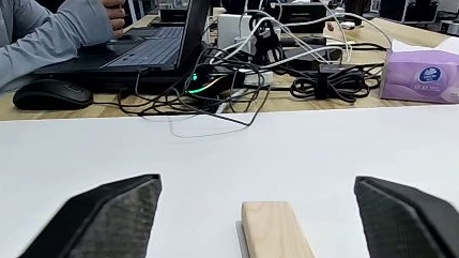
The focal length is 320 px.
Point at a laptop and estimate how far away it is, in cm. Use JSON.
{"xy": [158, 55], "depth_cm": 63.4}
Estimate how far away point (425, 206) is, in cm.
6.8
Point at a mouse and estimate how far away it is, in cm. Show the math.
Pixel: (42, 94)
Endpoints: (52, 79), (52, 109)
Size in pixels = 109 - 79 = 30 px
True size ≈ 4.4 cm
Depth = focal length · true size / size in pixels = 320 · 4.4 / 30 = 46.9 cm
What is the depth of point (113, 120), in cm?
43.4
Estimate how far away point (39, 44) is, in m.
0.569
